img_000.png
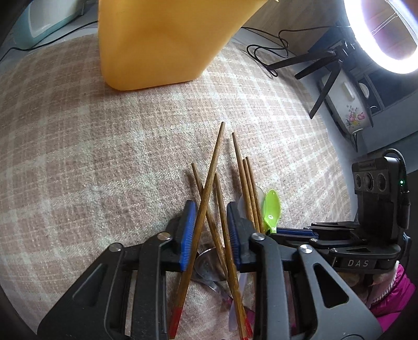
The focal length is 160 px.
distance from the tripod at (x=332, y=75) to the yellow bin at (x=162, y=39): 13.2 inches
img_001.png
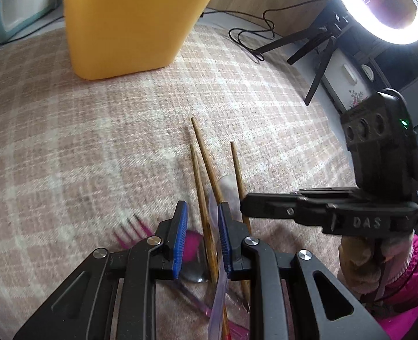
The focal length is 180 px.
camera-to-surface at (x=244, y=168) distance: 7.1 inches
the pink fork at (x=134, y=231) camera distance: 4.6 inches
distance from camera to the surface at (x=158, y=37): 4.7 inches
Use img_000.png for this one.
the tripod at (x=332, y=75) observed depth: 8.7 inches
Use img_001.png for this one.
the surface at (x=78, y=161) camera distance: 4.3 inches
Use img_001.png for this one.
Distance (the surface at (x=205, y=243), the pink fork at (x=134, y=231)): 2.1 inches
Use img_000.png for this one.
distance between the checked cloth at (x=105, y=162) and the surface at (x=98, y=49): 6.2 inches
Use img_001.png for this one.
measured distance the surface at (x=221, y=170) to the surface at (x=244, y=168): 1.1 inches
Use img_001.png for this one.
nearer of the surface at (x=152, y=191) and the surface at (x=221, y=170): the surface at (x=152, y=191)
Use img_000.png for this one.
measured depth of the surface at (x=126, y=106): 5.1 inches
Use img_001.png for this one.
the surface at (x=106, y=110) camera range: 5.2 inches
